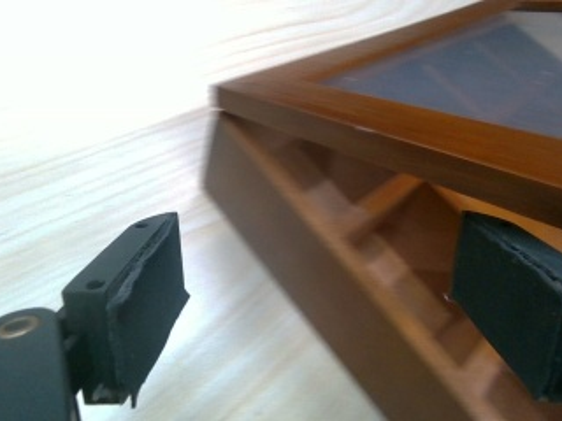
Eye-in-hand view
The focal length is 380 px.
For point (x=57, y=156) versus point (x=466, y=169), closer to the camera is point (x=466, y=169).
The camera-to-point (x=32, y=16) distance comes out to 21.9 cm.
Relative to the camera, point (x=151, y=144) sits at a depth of 19.6 cm.
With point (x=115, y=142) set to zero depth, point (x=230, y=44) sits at 6.6 cm.
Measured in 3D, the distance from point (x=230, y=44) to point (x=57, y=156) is 13.7 cm.
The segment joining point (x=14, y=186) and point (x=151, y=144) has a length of 6.3 cm.
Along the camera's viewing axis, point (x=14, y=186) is 16.5 cm out.
